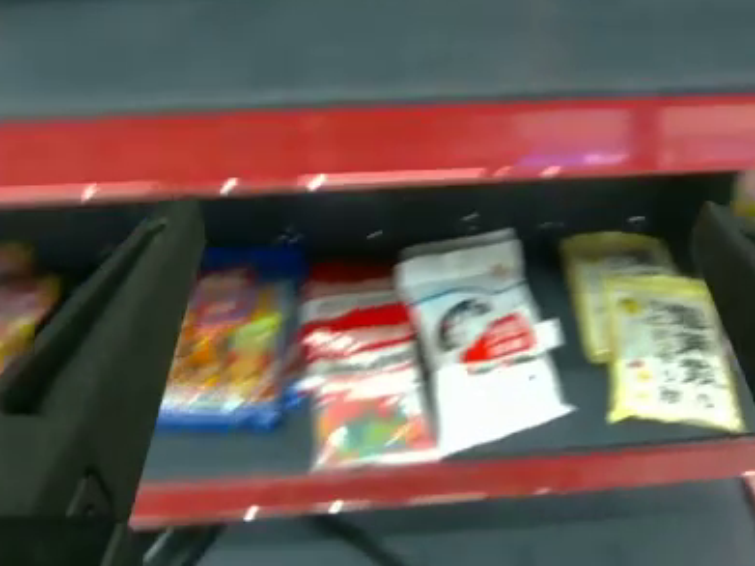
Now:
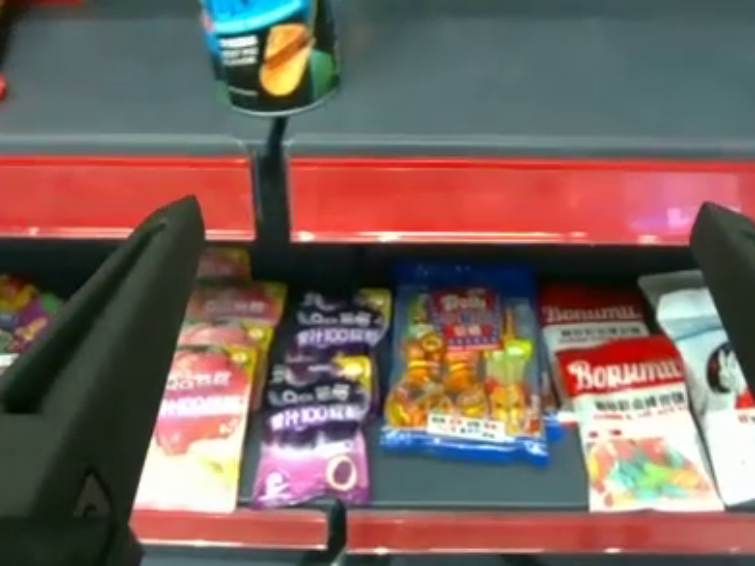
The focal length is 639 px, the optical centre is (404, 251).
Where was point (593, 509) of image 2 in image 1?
[314, 468]
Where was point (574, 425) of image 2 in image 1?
[309, 390]
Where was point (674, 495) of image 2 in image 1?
[394, 449]
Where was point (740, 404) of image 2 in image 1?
[469, 358]
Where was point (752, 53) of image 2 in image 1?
[293, 18]
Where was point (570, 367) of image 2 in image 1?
[311, 336]
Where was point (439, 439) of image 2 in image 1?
[171, 411]
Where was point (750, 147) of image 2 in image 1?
[206, 98]
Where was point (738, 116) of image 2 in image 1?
[222, 73]
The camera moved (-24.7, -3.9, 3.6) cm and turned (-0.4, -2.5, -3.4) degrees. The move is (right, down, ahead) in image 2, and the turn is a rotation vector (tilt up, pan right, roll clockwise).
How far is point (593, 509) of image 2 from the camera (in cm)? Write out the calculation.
Match in image 1: (314, 468)
Lens distortion: small
Corrected for the turn = (314, 468) rotated by (0.4, 2.5, 3.4) degrees = (330, 457)
Disparity in x = 330 - 593 = -263 px
Pixels from centre = 330 - 404 = -74 px
Depth = (focal length * move right - pixels from centre * move ahead) / disparity = (639 * (-24.7) - (-74) * 3.6) / (-263) = (-15783.3 - (-266.4)) / (-263) = -15516.9 / (-263) = 59.0 cm
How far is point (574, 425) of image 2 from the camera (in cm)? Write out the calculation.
Match in image 1: (309, 390)
Lens distortion: small
Corrected for the turn = (309, 390) rotated by (0.4, 2.5, 3.4) degrees = (330, 380)
Disparity in x = 330 - 574 = -244 px
Pixels from centre = 330 - 404 = -74 px
Depth = (focal length * move right - pixels from centre * move ahead) / disparity = (639 * (-24.7) - (-74) * 3.6) / (-244) = (-15783.3 - (-266.4)) / (-244) = -15516.9 / (-244) = 63.6 cm
